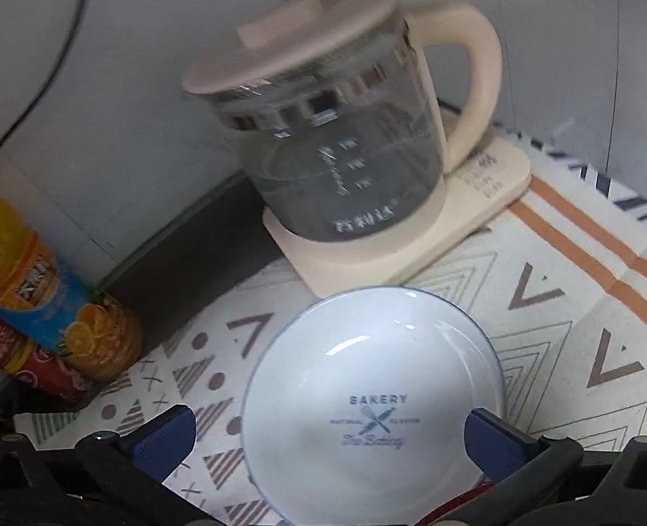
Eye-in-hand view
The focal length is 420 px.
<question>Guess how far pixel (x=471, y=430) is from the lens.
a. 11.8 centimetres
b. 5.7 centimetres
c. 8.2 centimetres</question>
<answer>a</answer>
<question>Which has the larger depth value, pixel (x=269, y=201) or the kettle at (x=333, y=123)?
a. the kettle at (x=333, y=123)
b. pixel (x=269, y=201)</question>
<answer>b</answer>
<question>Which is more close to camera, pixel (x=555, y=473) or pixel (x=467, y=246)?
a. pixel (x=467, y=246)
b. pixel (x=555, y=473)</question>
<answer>b</answer>
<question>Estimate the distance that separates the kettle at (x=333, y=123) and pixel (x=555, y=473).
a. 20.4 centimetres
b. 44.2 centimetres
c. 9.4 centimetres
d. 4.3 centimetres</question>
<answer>a</answer>
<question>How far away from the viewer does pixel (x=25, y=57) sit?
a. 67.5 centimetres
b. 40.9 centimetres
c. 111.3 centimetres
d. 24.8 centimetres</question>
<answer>d</answer>
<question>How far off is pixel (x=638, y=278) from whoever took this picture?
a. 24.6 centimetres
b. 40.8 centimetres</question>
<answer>a</answer>
